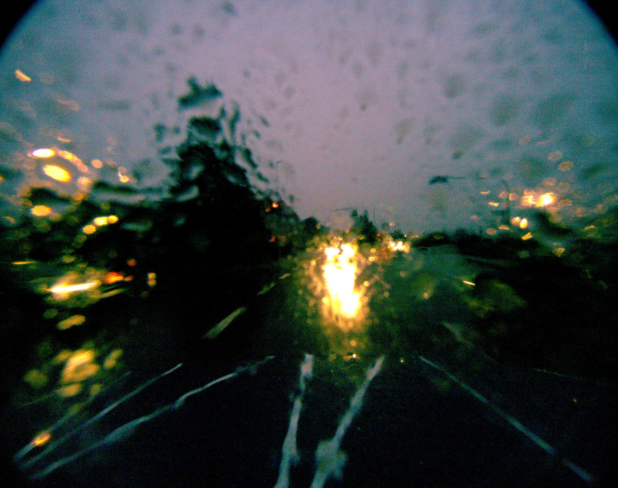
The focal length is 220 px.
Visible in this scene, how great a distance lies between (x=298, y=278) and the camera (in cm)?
1041

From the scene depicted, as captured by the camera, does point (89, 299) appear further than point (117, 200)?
No

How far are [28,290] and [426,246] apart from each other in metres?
46.1

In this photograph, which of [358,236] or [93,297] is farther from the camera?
[358,236]

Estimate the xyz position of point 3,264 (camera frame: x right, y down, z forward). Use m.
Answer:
(-29.59, 1.75, 20.93)

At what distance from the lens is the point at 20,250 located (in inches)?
974

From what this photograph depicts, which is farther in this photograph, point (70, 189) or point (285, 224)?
point (285, 224)

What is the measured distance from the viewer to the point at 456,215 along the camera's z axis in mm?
33038

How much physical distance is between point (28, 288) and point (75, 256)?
3179 cm

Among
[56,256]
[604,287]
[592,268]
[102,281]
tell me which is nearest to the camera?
[604,287]

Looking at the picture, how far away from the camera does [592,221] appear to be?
34.8 metres

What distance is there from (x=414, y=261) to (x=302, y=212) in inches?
564

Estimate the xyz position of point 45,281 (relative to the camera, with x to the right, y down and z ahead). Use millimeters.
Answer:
(-5329, 713, 4371)

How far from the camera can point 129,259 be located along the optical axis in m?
12.6

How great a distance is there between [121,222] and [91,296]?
59.8ft

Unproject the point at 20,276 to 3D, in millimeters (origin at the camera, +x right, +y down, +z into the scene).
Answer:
(-7361, 754, 5512)

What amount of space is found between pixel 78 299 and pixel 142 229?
20.7 metres

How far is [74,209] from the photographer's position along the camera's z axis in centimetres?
2950

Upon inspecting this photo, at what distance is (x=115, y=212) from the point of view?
35.6 m

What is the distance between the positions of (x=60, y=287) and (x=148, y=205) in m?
42.6

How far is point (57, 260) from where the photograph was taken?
24.9 m

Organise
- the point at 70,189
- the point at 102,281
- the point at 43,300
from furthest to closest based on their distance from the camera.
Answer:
the point at 70,189, the point at 102,281, the point at 43,300

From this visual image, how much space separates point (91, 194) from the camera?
108 ft
